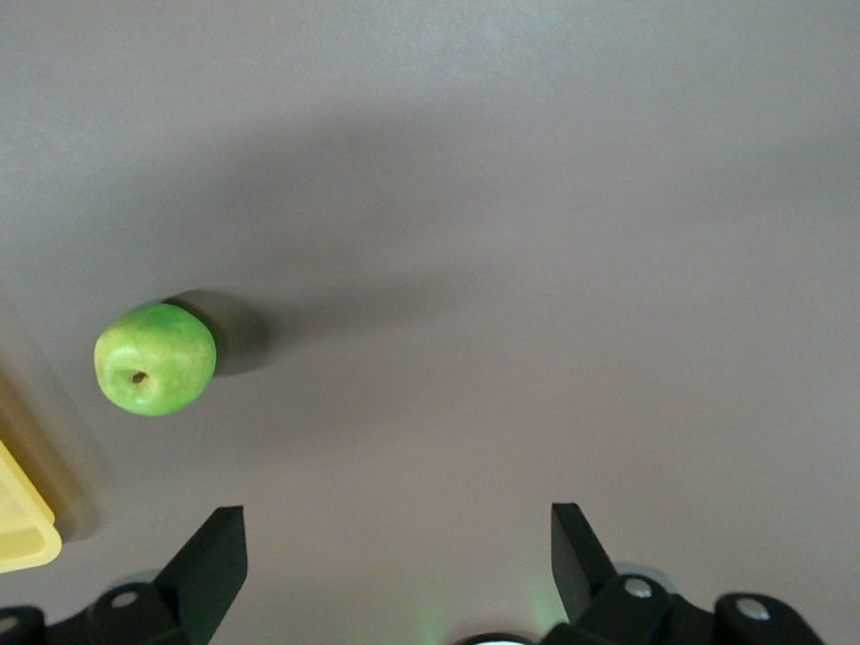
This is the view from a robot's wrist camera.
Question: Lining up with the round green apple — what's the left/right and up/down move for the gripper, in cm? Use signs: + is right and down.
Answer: (-18.1, -1.5)

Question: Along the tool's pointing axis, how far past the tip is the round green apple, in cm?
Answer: 20.3

